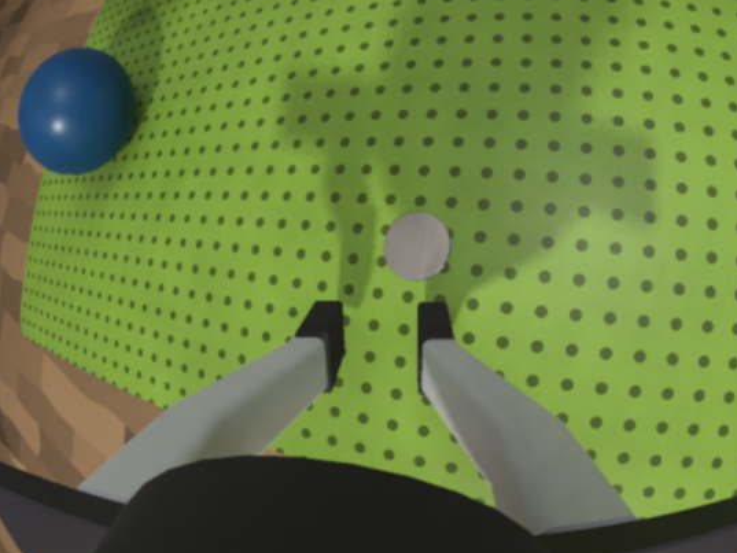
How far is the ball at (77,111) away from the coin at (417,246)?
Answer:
About 17.1 centimeters
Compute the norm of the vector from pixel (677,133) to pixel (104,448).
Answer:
About 30.4 centimeters
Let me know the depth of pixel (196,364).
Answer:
About 18.4 centimeters
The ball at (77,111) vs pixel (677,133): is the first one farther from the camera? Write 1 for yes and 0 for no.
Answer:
1
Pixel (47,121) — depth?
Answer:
About 16.7 centimeters
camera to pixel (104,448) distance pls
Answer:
About 21.0 centimeters
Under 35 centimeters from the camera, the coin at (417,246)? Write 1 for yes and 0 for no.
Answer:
1
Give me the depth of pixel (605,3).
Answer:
About 13.0 centimeters
